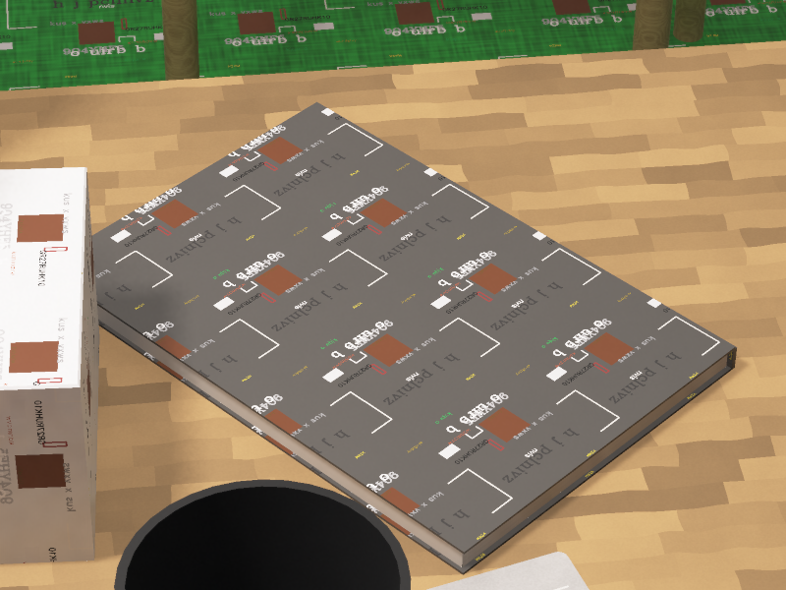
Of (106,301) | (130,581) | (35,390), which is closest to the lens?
(130,581)

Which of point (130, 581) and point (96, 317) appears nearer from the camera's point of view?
point (130, 581)

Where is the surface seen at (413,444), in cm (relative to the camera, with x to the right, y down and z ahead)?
(0.7, 5.1, 93.5)

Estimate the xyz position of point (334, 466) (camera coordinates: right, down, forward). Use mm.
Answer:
(-20, 59, 930)

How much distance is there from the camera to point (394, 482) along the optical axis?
92.0cm

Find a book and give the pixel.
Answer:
(397, 331)

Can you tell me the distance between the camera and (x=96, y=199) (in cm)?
105.5

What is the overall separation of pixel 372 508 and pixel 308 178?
17.3 cm

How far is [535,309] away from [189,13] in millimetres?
1229

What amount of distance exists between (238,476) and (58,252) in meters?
0.101

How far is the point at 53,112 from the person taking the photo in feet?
3.601

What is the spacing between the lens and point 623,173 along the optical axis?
42.17 inches

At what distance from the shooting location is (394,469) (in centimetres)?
92.5

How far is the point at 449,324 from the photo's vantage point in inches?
38.73

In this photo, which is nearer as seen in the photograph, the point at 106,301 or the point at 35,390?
the point at 35,390

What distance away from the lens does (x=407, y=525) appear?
3.003 feet

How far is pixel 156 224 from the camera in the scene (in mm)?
1026

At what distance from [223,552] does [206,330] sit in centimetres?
18.6
